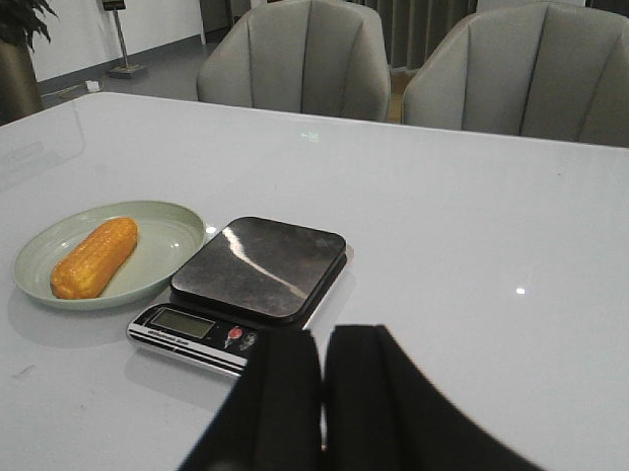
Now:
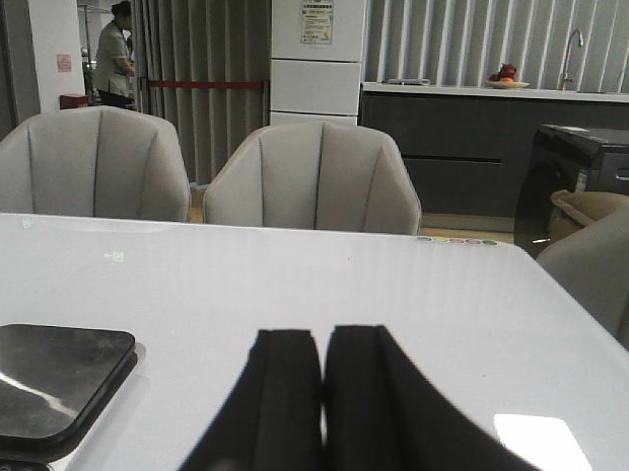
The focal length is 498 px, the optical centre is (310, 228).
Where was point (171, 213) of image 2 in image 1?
[371, 108]
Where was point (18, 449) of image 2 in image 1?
[262, 321]
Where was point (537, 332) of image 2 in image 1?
out of view
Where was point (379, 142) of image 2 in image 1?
[618, 29]
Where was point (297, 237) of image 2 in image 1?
[502, 145]
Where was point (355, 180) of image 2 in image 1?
[579, 77]
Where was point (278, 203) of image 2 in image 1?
[483, 100]
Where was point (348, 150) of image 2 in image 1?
[575, 39]
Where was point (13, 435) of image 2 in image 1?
[258, 310]
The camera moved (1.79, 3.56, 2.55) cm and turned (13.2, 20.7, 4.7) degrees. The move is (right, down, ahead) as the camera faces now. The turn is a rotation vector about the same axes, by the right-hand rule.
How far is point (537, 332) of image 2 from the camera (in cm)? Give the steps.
In image 1: out of view, so can't triangulate
Depth by eye ~ 57.3 cm
